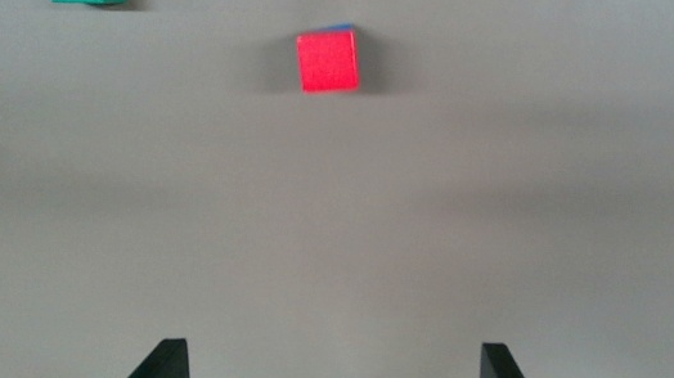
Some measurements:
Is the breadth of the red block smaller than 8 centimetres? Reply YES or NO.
YES
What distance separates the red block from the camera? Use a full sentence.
Looking through the camera, the red block is about 43.0 centimetres away.
